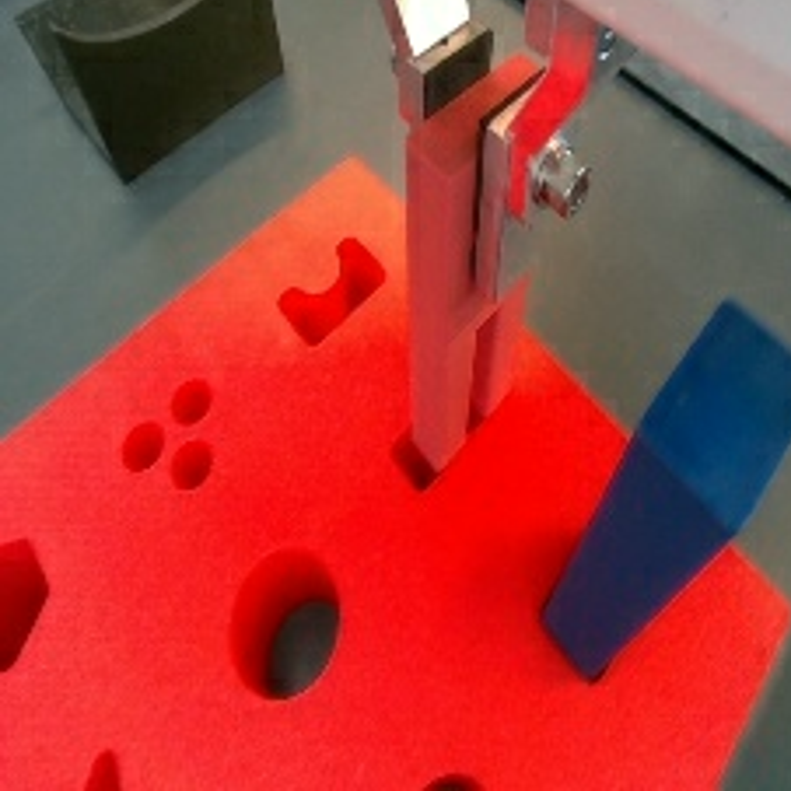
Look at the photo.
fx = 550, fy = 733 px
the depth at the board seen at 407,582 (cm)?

around 18.2 cm

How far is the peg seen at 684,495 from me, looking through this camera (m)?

around 0.094 m

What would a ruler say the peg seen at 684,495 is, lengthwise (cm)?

around 10.0 cm

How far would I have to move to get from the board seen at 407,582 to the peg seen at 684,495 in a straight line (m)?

around 0.109 m

